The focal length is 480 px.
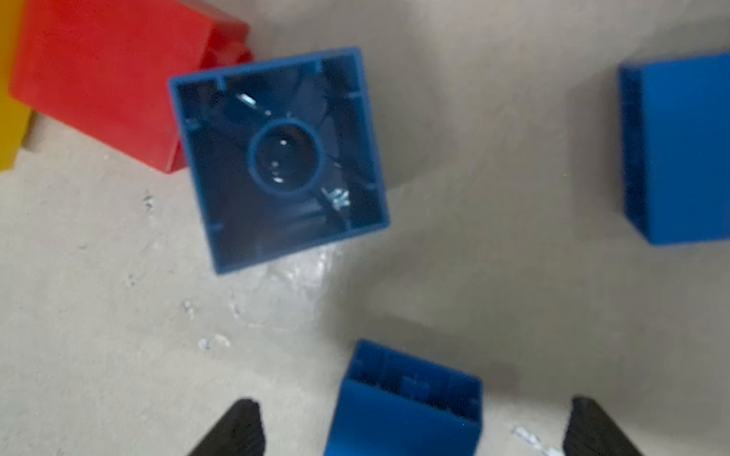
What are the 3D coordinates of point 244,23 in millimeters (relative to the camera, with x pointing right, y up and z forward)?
(-26, 42, 103)

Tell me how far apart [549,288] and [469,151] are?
3.5 cm

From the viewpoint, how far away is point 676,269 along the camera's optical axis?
0.334 feet

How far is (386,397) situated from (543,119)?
0.215ft

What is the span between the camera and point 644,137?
0.08m

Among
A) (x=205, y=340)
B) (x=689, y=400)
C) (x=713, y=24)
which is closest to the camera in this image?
(x=713, y=24)

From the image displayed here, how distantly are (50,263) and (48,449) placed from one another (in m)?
0.06

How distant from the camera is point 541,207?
4.11 inches

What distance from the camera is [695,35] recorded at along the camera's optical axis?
0.283 ft

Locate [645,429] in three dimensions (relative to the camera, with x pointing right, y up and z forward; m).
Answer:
(0.067, -0.044, 0.115)

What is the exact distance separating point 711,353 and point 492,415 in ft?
0.17

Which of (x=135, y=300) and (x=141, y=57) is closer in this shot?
(x=141, y=57)

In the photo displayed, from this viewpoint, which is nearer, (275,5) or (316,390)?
(275,5)

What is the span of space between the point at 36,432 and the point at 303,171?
0.12m

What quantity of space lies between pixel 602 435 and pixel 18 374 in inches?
6.01

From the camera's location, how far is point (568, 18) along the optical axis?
0.297 ft

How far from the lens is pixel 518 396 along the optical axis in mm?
120

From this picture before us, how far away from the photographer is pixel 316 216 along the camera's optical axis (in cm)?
9.2

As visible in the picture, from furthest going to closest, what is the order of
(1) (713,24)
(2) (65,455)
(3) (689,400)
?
(2) (65,455)
(3) (689,400)
(1) (713,24)

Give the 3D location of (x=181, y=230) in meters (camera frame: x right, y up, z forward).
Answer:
(-0.045, 0.000, 0.127)

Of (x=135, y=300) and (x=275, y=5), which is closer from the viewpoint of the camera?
(x=275, y=5)

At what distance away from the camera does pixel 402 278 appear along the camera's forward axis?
0.12 m

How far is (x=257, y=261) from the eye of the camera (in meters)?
0.09
